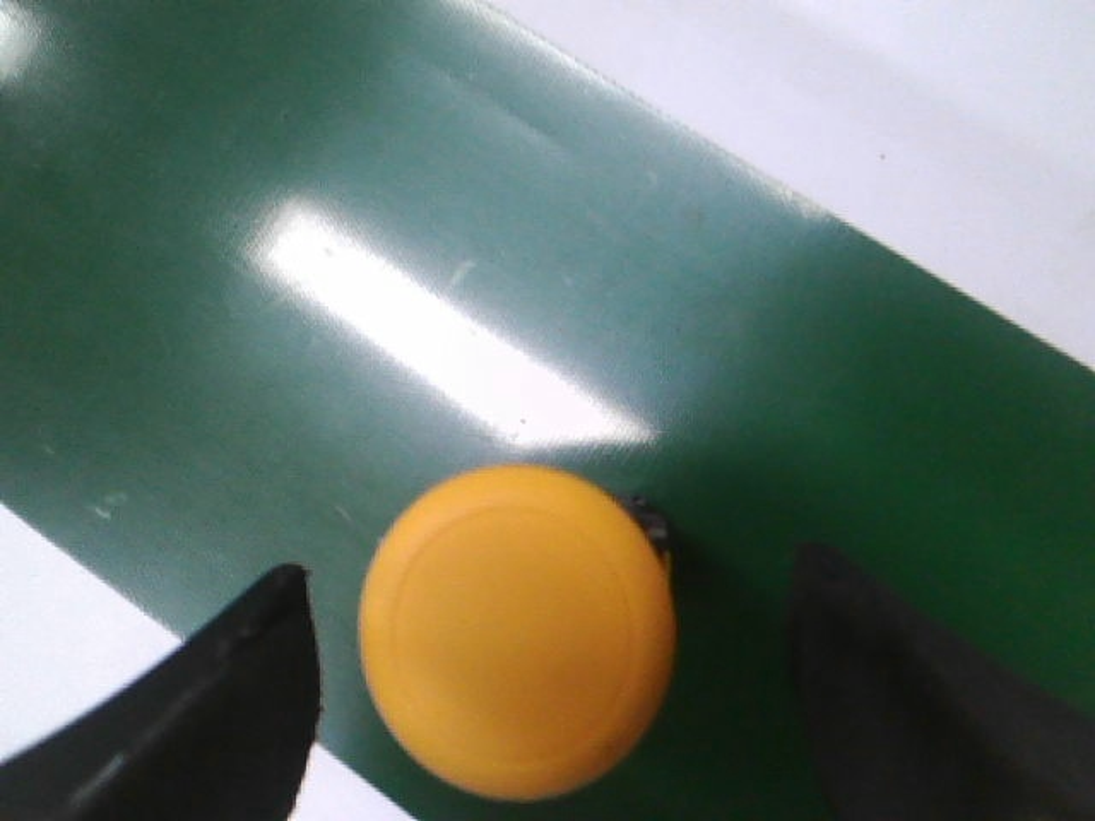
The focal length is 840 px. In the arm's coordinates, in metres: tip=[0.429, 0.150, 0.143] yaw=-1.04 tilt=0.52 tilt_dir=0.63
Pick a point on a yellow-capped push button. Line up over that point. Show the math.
Yellow-capped push button: at (519, 631)
Going straight down, the gripper lands at: (563, 621)
Error right in the picture: about -0.005 m
Error up in the picture: about -0.001 m
Picture right, in the arm's axes = (cos(yaw), sin(yaw)) = (cos(-1.04), sin(-1.04)) = (0.506, -0.862)
Picture up, in the arm's axes = (-sin(yaw), cos(yaw)) = (0.862, 0.506)
Move = error right * picture right + error up * picture up = -0.005 * (0.506, -0.862) + (-0.001) * (0.862, 0.506) = (-0.003, 0.004) m
Target = tip + move = (0.429, 0.150) + (-0.003, 0.004) = (0.426, 0.154) m
Length of the move = sqrt((-0.003)^2 + 0.004^2) = 0.005 m
Lined up already (within 0.02 m)? 0.005 < 0.02, so yes
